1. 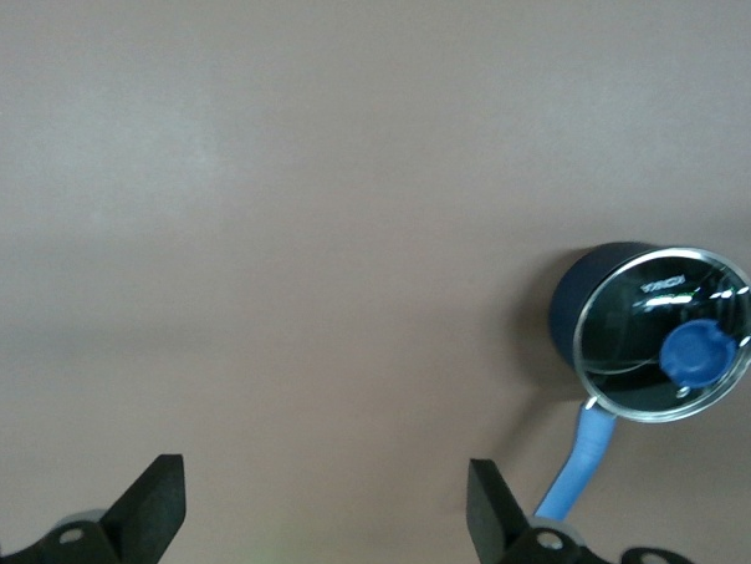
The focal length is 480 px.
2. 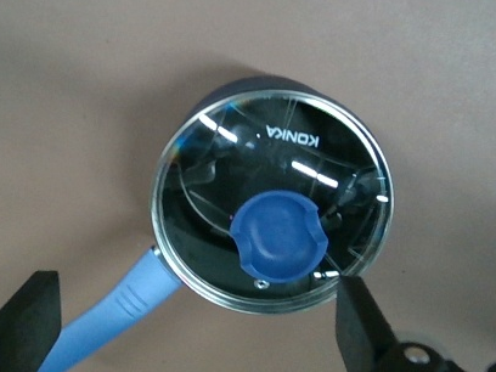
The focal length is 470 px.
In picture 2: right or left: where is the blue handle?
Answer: Left.
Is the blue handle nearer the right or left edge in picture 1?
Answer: Right.
